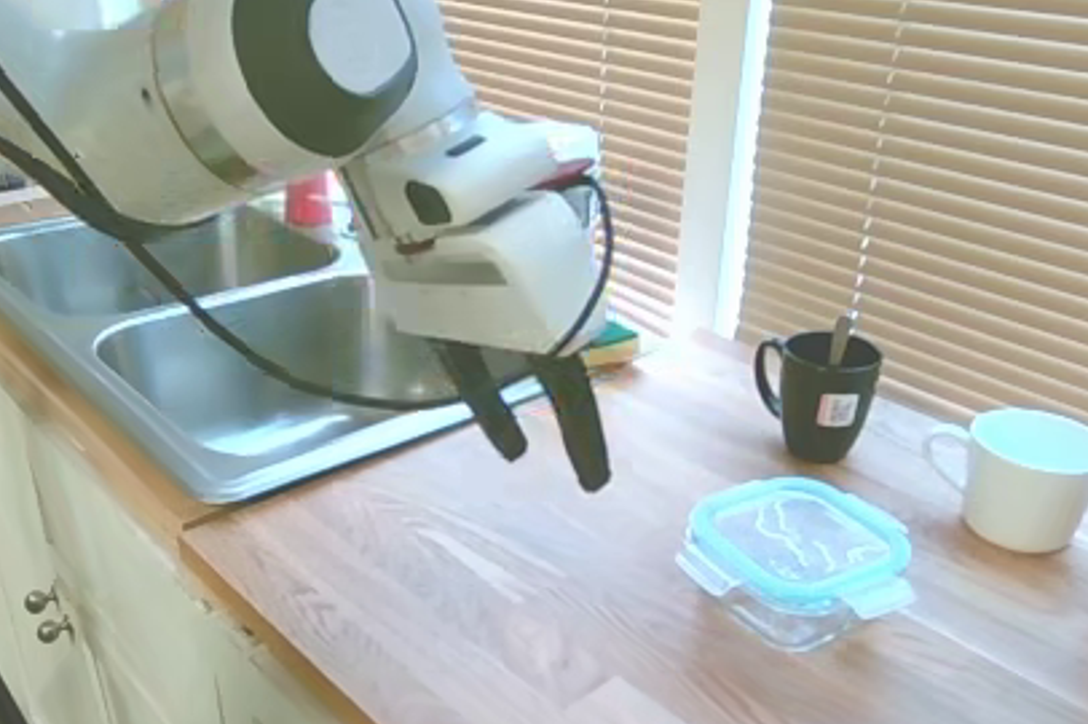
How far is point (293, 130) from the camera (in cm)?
43.8
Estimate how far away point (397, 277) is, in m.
0.642
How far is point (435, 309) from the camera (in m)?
0.624
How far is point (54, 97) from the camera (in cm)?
47.0
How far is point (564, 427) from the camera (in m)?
0.594
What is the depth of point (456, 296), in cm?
59.0
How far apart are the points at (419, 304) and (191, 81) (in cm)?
22.4
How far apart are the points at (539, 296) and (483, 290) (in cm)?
5.6
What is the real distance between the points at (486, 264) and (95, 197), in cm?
19.1
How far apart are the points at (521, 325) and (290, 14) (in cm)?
19.0
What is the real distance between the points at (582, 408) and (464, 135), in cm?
16.1
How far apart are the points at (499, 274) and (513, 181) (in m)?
0.052
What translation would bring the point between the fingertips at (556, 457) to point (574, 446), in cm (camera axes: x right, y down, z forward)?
0.8, -0.6, -5.7
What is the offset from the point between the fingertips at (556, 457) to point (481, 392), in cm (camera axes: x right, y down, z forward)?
-4.7, -4.1, 1.1
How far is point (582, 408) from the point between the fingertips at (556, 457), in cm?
7.0
